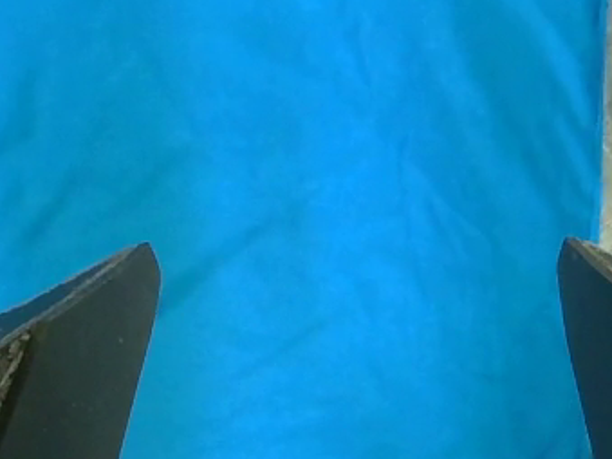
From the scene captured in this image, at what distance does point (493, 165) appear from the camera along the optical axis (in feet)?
1.57

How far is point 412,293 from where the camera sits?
1.451 feet

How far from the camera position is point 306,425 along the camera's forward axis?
40.5 cm

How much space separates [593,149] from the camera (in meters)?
0.52

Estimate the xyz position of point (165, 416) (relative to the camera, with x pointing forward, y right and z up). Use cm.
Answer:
(37.2, -7.0, -9.4)

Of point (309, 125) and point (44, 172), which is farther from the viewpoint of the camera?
point (309, 125)

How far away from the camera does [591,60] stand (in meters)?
0.53

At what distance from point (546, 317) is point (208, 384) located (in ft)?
0.80

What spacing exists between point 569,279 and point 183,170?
27.5 cm

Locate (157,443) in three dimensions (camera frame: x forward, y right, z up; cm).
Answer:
(37.0, -7.3, -10.6)

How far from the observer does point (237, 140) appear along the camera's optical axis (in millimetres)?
399

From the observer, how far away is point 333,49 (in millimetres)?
430

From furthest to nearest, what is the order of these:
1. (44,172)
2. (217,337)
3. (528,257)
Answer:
(528,257) > (217,337) > (44,172)

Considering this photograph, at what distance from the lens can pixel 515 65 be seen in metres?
0.49

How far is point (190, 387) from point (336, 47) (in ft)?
0.70

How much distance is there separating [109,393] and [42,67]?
0.27 meters

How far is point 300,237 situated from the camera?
0.41 m

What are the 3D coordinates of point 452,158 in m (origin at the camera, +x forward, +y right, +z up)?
(0.464, 0.097, 0.048)

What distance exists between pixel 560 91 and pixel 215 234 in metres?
0.29

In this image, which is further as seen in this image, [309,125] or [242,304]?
[309,125]

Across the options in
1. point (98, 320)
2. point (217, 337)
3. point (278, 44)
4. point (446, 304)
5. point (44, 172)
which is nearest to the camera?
point (98, 320)

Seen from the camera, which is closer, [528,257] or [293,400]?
[293,400]

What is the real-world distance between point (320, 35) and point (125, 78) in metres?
0.12
